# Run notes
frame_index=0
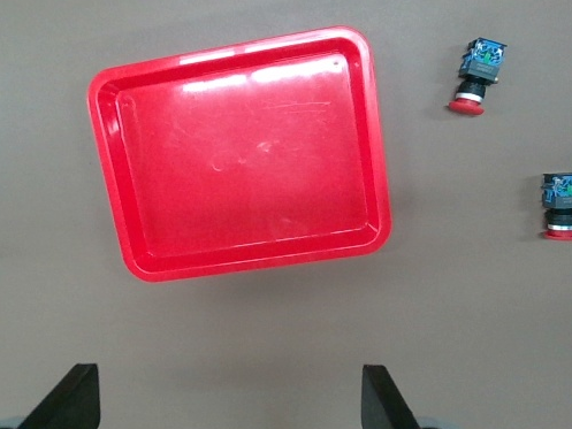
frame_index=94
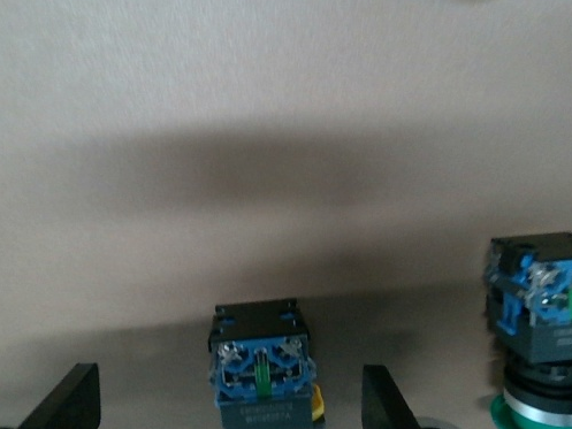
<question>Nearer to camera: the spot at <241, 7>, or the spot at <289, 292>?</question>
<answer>The spot at <241, 7></answer>
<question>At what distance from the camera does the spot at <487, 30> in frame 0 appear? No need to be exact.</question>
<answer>Roughly 20 inches</answer>
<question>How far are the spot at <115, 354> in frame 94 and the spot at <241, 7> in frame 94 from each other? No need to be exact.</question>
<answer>Roughly 6 inches</answer>
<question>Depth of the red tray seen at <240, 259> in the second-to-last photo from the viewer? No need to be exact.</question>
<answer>Roughly 22 inches</answer>
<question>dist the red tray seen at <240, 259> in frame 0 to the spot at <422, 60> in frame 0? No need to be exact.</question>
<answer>Roughly 13 inches</answer>
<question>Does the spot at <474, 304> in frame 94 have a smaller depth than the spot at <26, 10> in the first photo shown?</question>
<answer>Yes</answer>
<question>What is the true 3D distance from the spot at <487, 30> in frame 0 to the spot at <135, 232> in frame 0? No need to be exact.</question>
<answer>Roughly 19 inches</answer>
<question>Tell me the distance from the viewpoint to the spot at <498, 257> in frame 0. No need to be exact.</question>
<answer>Roughly 23 inches</answer>
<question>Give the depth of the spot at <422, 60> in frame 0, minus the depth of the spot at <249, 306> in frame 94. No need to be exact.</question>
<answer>13 inches</answer>
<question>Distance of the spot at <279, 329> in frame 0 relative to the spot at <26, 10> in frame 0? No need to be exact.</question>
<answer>Roughly 20 inches</answer>
